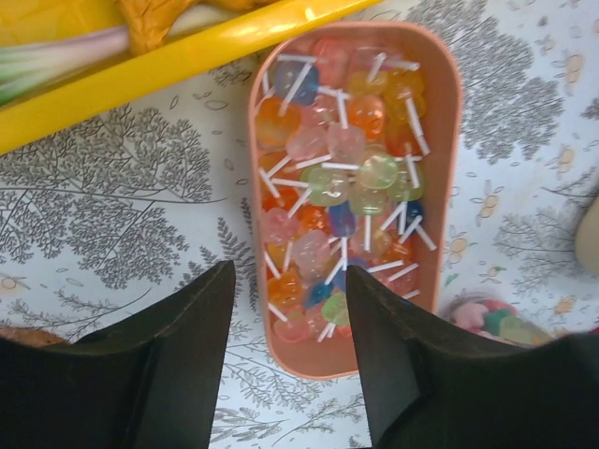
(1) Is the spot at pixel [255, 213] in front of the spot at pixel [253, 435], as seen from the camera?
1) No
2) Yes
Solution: 2
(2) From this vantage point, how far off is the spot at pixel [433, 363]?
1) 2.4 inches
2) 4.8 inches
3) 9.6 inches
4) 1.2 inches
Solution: 1
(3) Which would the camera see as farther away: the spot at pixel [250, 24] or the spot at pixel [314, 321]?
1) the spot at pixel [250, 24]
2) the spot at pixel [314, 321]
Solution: 2
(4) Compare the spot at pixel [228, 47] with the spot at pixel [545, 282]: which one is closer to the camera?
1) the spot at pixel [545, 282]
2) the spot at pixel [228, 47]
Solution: 2
